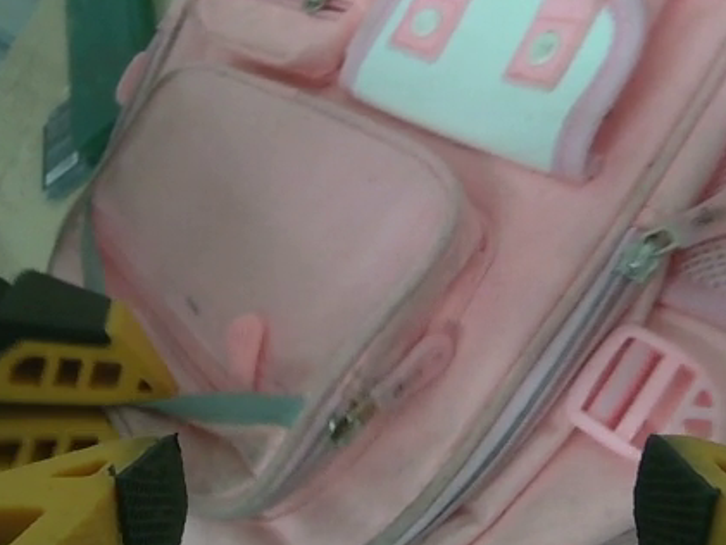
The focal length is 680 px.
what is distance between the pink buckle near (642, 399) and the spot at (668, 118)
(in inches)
3 inches
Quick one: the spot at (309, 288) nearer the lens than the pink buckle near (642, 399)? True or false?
False
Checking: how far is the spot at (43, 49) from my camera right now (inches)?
24 inches
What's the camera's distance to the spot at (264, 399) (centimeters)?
22 centimeters
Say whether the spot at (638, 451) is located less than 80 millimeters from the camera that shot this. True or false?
False
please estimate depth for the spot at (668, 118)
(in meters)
0.19 meters
